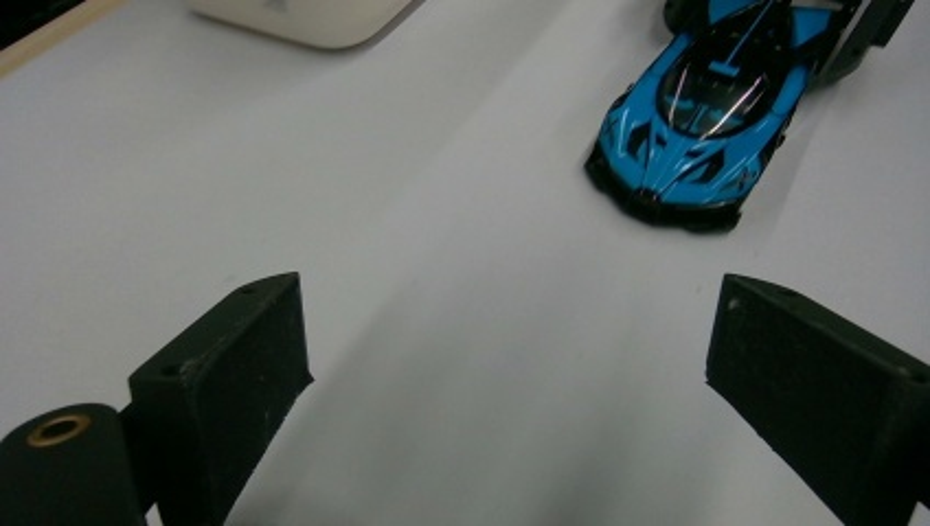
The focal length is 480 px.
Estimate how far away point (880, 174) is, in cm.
20.4
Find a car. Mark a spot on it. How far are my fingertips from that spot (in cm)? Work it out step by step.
Where the fingertips would meet: at (505, 294), depth ≈ 11.4 cm
Car: at (696, 123), depth ≈ 19.8 cm
Forward = object depth - fingertip depth = 19.8 - 11.4 = 8.4 cm
Right of the fingertips ≈ 8.7 cm
Down from the fingertips ≈ -6.6 cm
Total distance = √(forward² + right² + down²) = √(8.4² + 8.7² + (-6.6)²) = 13.8 cm
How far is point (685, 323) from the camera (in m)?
0.176
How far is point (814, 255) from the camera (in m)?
0.186
